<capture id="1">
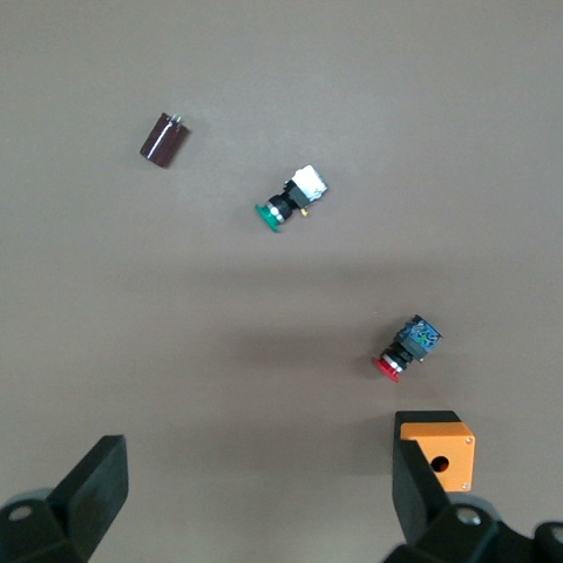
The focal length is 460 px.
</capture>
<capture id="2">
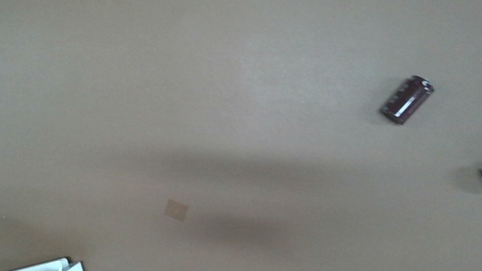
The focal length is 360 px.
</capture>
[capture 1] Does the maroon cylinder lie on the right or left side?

left

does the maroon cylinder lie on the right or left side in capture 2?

right

